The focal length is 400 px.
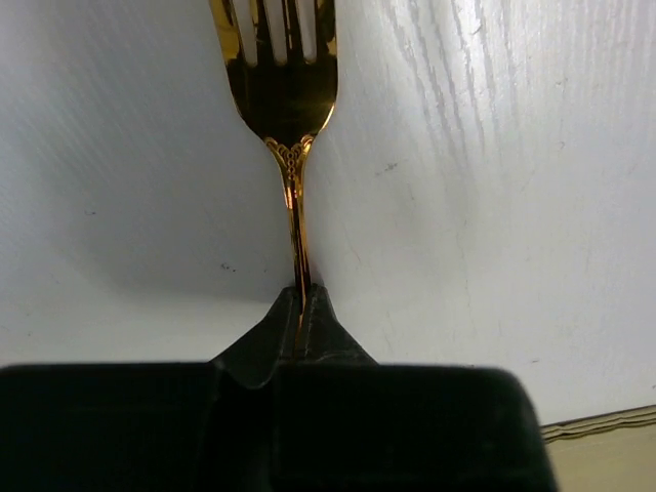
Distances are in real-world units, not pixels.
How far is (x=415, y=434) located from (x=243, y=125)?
0.094m

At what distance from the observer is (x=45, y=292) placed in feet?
0.475

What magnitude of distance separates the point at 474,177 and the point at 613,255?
2.61 inches

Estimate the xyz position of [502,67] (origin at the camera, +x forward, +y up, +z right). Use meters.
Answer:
(0.099, 0.045, 0.045)

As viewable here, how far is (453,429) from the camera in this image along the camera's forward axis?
30mm

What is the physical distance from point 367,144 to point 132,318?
4.36 inches

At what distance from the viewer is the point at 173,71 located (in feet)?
0.320

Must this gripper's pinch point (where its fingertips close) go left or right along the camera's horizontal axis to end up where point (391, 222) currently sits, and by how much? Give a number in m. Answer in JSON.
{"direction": "right", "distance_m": 0.028}

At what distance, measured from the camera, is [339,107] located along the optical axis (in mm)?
104

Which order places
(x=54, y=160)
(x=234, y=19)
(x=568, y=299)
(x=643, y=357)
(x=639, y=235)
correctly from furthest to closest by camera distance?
(x=643, y=357)
(x=568, y=299)
(x=639, y=235)
(x=54, y=160)
(x=234, y=19)

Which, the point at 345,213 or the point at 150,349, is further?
the point at 150,349

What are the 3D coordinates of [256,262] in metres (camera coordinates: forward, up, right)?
(0.138, -0.004, -0.022)

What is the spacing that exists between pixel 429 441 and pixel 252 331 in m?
0.073

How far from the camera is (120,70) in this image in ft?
0.318

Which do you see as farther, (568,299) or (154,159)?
(568,299)

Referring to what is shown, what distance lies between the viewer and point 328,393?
32 millimetres

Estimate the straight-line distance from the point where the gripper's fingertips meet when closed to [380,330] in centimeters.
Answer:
3.7

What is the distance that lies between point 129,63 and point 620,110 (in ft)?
0.418

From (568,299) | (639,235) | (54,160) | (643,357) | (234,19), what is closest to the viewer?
(234,19)

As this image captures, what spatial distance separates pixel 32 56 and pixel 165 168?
0.039 m

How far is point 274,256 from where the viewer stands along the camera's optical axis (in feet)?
0.449

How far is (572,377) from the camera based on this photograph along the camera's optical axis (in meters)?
0.191

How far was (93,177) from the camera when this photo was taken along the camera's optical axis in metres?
0.115

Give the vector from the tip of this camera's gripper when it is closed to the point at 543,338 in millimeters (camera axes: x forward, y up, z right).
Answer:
(21, -21, 101)

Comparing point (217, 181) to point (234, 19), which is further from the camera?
point (217, 181)

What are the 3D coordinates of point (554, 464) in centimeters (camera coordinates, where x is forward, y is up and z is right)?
(25.2, -13.6, 14.8)

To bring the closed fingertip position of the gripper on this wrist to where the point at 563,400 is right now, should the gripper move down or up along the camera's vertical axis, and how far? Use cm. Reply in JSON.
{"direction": "down", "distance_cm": 6.0}
